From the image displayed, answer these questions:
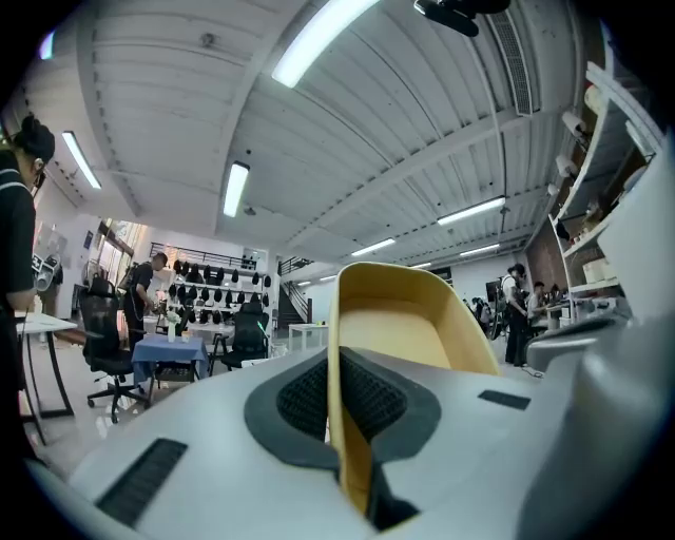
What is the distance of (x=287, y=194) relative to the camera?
2.52 m

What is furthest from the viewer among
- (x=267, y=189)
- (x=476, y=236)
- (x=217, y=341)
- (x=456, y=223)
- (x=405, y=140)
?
(x=476, y=236)

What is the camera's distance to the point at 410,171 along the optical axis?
178.9 cm

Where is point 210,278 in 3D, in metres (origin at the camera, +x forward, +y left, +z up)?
(2.772, 2.569, -0.169)

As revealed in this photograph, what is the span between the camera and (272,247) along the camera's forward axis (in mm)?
4288

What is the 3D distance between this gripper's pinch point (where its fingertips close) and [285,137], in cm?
221.7

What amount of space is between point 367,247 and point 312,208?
1620mm

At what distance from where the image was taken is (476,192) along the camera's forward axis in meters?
2.20

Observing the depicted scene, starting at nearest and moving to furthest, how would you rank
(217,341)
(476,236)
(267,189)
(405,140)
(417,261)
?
(405,140) < (217,341) < (267,189) < (476,236) < (417,261)

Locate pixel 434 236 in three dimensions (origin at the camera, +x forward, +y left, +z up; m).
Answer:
(4.080, -2.790, 0.970)

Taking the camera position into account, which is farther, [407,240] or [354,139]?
[407,240]

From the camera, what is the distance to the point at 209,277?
273.3 cm

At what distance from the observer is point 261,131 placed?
1370 millimetres

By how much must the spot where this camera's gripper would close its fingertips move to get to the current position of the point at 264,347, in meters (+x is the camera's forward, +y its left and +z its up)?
(1.992, 1.065, -1.080)

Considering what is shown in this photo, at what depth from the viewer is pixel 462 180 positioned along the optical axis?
2.01 meters

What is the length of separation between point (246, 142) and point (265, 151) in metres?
0.26

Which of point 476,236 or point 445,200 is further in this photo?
point 476,236

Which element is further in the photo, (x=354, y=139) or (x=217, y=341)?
(x=217, y=341)

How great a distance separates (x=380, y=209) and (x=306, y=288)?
16.624 ft

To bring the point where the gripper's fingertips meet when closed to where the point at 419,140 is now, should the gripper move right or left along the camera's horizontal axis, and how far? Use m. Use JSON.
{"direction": "right", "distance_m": 1.009}

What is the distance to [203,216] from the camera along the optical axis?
280.6cm

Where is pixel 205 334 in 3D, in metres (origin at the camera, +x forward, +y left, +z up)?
(2.520, 2.600, -1.278)

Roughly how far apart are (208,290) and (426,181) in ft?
14.35

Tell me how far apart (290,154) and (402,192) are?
6.159 feet

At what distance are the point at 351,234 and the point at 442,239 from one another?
2800 millimetres

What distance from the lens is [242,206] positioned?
106.03 inches

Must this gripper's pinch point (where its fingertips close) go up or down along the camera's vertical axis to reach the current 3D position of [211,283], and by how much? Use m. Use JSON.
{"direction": "down", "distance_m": 0.202}
